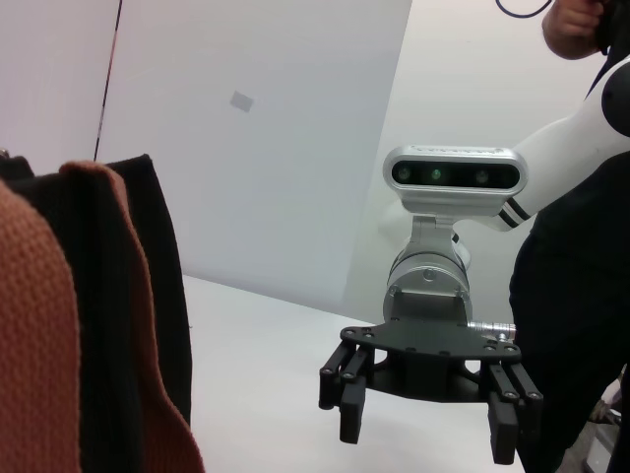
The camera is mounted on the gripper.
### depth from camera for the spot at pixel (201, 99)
34.0 in or so.

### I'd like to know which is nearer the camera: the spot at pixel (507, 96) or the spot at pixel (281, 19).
The spot at pixel (281, 19) is closer.

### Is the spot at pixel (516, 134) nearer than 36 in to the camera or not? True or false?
False.

